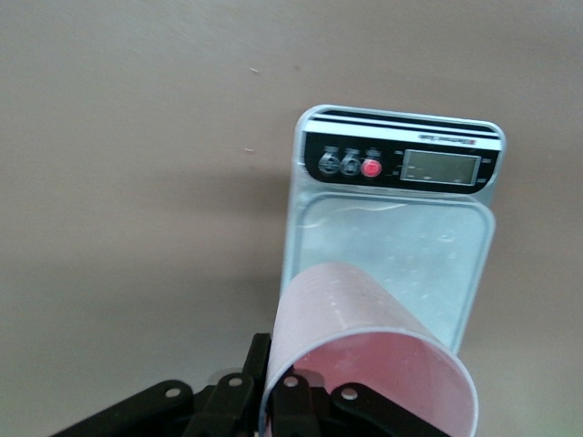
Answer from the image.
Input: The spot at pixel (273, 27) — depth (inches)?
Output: I'd estimate 8.9 in.
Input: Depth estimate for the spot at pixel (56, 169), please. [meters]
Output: Around 0.244 m.
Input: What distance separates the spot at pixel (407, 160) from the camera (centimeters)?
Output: That's 23.7 cm.
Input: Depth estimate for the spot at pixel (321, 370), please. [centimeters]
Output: It's 18.2 cm away.
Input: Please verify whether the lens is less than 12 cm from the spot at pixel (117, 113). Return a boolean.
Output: false
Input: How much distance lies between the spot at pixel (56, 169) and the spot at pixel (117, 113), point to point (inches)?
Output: About 2.4 in apart.
